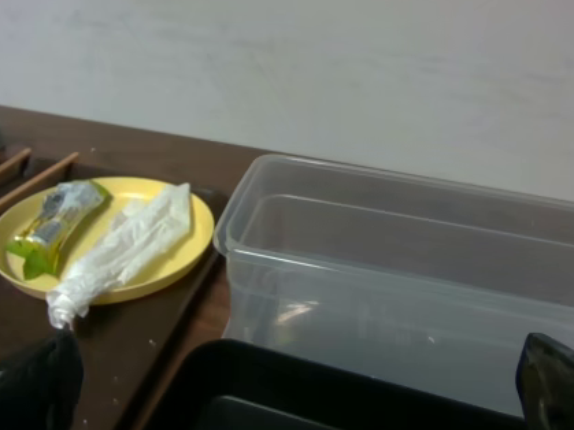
In this photo, of the surface at (x=107, y=96) and the surface at (x=365, y=370), the more distant one is the surface at (x=107, y=96).
Seen from the camera, of the surface at (x=19, y=2) and the surface at (x=252, y=406) the further one is the surface at (x=19, y=2).
Seen from the camera, the surface at (x=333, y=304) lies at a depth of 0.256 metres.
Between the surface at (x=165, y=393) and the surface at (x=566, y=148), the greater distance from the camera belongs to the surface at (x=566, y=148).
Measured point to point, the surface at (x=19, y=2) and the surface at (x=333, y=304) are 0.631 metres apart.
